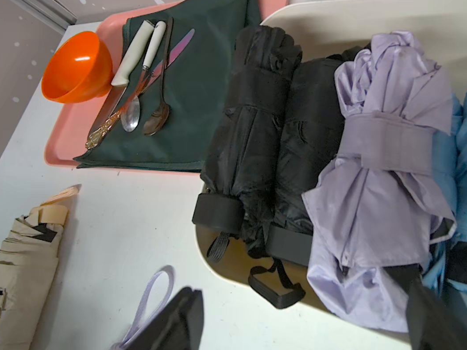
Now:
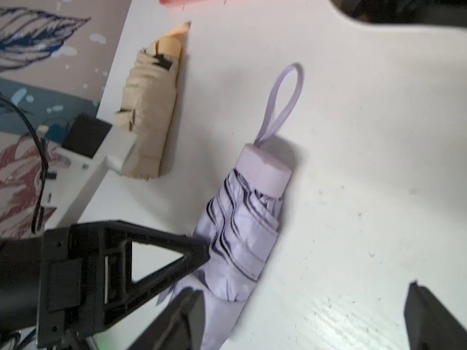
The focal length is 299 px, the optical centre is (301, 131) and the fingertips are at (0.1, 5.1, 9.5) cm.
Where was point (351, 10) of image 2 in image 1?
[210, 264]
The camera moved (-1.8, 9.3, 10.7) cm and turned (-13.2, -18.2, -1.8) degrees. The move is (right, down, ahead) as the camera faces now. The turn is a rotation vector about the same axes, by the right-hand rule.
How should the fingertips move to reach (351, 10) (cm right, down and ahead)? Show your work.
Match in image 1: (210, 264)
Lens distortion: small, but non-square pixels can throw off triangulation
Depth by eye ≈ 15.1 cm
Right of the camera ≈ 2.5 cm
Down from the camera ≈ -5.7 cm
From the fingertips = (right, down, depth) - fingertips = (2.5, -5.7, 15.1) - (0.1, 5.1, 9.5) = (2.4, -10.8, 5.6) cm
Between the fingers? no
